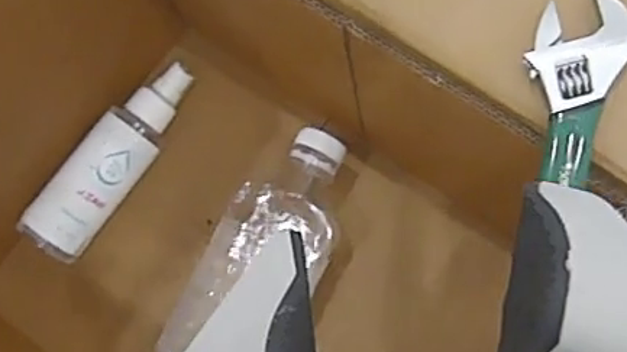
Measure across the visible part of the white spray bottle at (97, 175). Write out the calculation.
True size ≈ 13.5 cm
Endpoints: (41, 246), (184, 68)
Apparent size = √((184 - 41)² + (246 - 68)²) = 228 px
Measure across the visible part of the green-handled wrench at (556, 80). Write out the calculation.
True size ≈ 3.2 cm
Endpoints: (528, 70), (605, 98)
Apparent size = √((605 - 528)² + (98 - 70)²) = 82 px
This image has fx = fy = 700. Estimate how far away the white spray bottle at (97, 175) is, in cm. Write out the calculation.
Depth = focal length · true size / apparent size = 700 · 13.5 / 228 = 41.4 cm
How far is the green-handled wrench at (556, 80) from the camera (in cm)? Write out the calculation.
Depth = focal length · true size / apparent size = 700 · 3.2 / 82 = 27.3 cm
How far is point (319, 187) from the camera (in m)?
0.42
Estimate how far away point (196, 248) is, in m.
0.44
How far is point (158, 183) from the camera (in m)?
0.44
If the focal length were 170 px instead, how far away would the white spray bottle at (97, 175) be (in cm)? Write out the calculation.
Depth = focal length · true size / apparent size = 170 · 13.5 / 228 = 10.1 cm
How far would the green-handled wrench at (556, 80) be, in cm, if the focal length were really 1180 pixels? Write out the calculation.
Depth = focal length · true size / apparent size = 1180 · 3.2 / 82 = 46.0 cm
